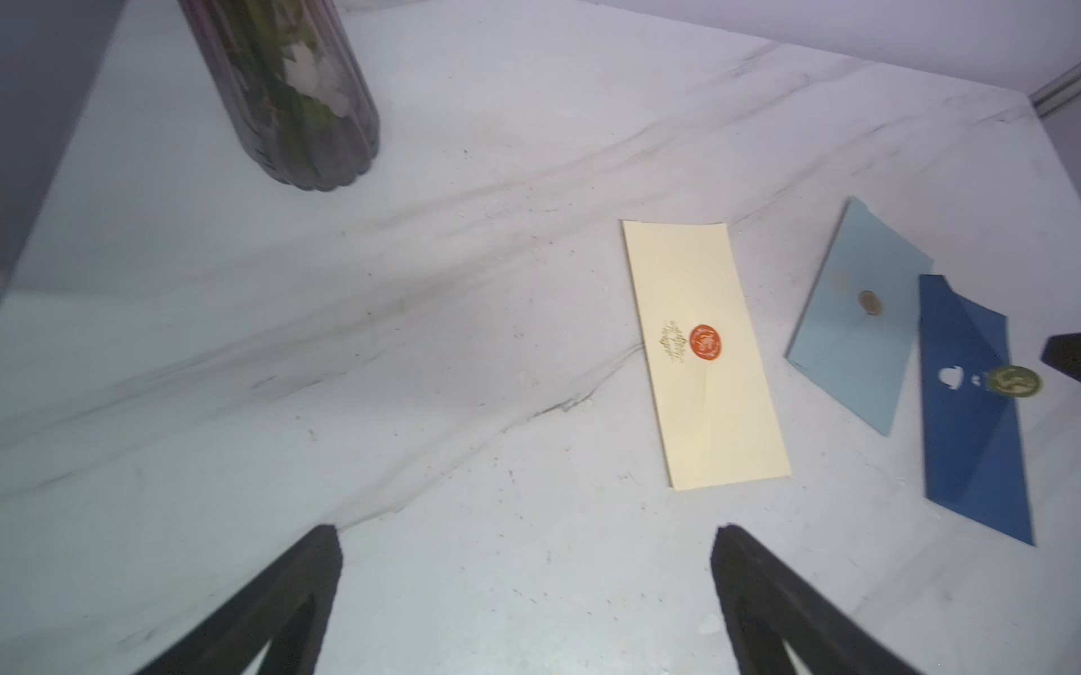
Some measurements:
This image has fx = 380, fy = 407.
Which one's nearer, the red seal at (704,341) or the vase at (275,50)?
the vase
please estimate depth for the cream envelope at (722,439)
~31.0 cm
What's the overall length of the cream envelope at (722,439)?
~21.9 cm
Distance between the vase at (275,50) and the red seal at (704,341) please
~35.8 cm
